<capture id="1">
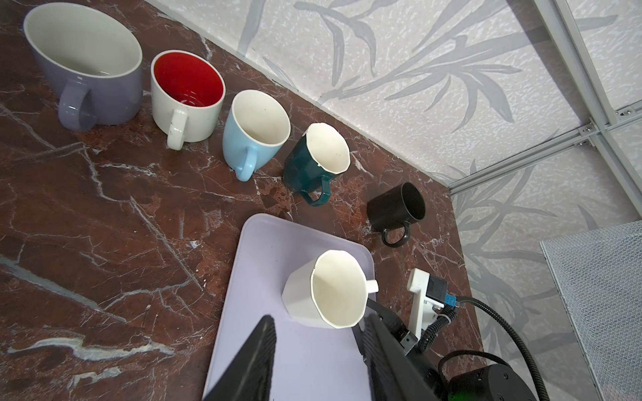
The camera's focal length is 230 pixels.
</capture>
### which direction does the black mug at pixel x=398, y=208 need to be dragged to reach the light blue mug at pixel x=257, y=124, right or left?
left

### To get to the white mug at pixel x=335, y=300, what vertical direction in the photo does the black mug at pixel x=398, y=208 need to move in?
down

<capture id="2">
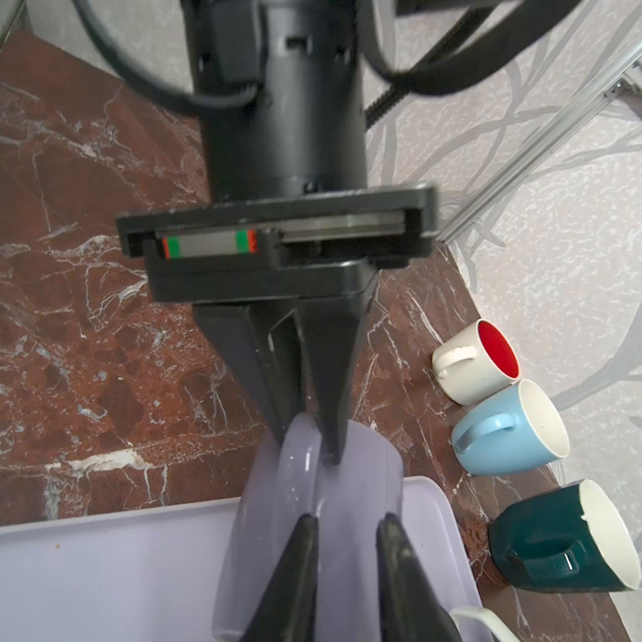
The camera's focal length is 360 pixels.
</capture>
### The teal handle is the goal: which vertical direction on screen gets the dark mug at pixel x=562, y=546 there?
up

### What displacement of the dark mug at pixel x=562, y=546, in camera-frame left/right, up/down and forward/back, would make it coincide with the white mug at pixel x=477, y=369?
left by 3.2 centimetres / up by 13.3 centimetres / forward by 12.1 centimetres

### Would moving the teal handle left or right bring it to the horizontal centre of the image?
left

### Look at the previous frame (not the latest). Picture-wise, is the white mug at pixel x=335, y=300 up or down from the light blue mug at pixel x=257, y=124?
down

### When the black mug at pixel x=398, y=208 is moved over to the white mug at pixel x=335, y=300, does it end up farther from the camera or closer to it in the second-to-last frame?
closer

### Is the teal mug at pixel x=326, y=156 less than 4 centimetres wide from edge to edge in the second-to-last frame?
no

